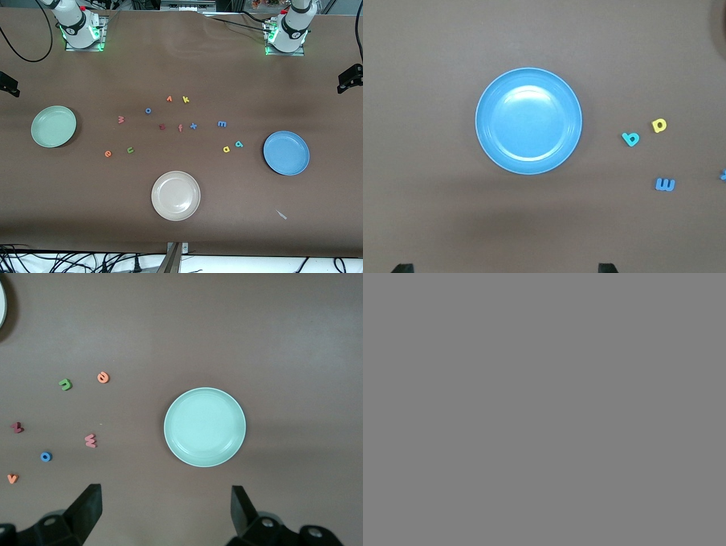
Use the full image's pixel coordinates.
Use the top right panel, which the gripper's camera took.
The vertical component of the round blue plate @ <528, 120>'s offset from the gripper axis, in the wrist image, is 8.5 centimetres up.
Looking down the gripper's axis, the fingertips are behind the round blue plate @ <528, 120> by 43.9 centimetres.
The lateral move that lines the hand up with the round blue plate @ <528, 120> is 1.3 centimetres to the right.
